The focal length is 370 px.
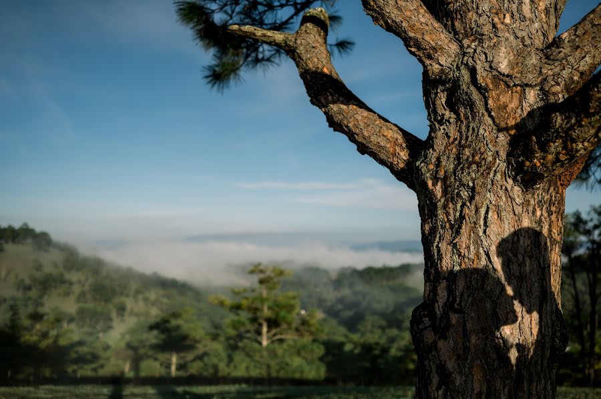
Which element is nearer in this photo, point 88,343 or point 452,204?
point 452,204

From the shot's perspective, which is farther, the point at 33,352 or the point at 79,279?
the point at 79,279

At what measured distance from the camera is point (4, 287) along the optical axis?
2406 centimetres

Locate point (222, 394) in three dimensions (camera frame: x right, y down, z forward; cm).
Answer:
(-162, 407, 765)

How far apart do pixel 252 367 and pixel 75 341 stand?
9309 mm

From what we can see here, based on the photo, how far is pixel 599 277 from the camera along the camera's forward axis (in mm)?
14141

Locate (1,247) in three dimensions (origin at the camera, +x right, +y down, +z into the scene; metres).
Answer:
(-20.30, 3.29, 24.94)

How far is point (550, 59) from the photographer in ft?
6.70

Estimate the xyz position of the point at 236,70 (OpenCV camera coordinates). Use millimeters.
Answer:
(-961, -1927, 5473)

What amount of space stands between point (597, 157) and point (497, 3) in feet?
15.4

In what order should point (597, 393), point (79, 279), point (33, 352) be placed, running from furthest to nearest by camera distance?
point (79, 279) → point (33, 352) → point (597, 393)

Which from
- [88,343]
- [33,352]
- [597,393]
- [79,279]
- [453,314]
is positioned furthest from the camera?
[79,279]

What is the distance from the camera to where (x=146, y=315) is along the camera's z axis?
108 ft

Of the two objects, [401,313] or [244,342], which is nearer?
[244,342]

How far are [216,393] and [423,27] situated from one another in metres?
8.07

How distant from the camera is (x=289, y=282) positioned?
53.7 m

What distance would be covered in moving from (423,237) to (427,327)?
498 mm

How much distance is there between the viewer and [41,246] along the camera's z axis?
1254 inches

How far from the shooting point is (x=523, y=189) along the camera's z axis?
1918 mm

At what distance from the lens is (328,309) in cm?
4591

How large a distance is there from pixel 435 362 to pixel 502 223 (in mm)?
786

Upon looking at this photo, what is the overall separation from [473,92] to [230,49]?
13.8 ft

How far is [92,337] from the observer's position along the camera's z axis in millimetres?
23734
